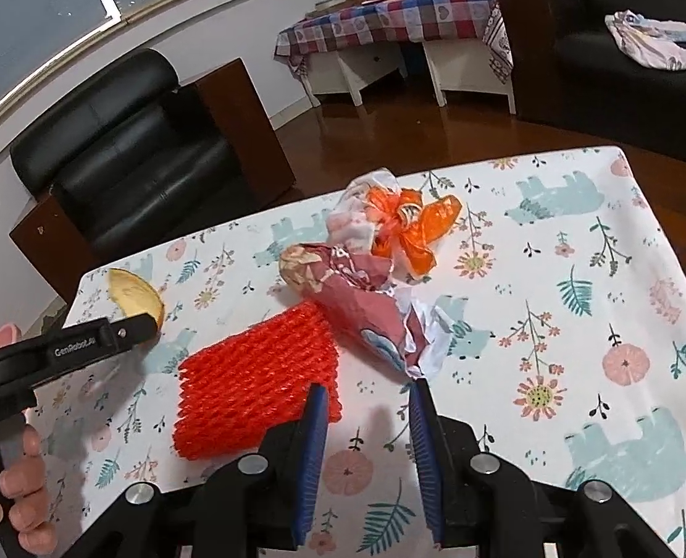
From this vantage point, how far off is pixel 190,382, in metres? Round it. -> 0.19m.
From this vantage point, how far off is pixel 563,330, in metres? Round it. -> 0.15m.
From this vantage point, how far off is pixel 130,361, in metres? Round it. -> 0.25m.
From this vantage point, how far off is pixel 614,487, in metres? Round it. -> 0.10m.
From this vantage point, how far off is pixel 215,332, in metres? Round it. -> 0.24m.
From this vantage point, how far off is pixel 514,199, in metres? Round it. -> 0.22m.
